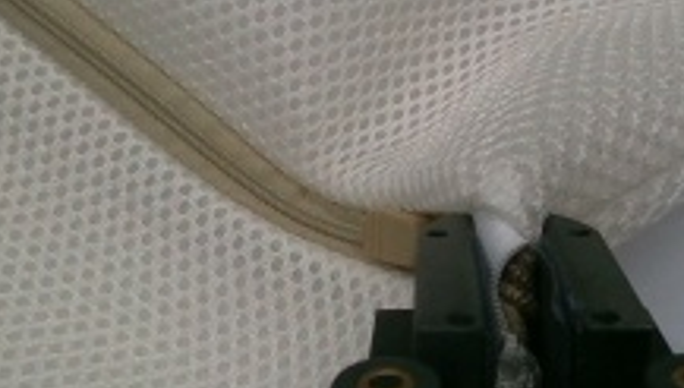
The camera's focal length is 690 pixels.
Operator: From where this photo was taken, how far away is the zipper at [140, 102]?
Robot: Maybe 165 mm.
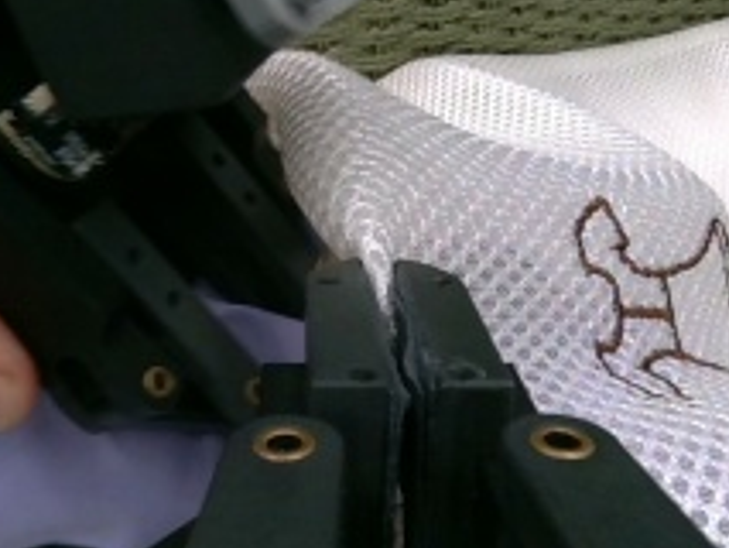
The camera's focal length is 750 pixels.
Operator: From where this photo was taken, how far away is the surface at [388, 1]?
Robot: Maybe 282 mm.
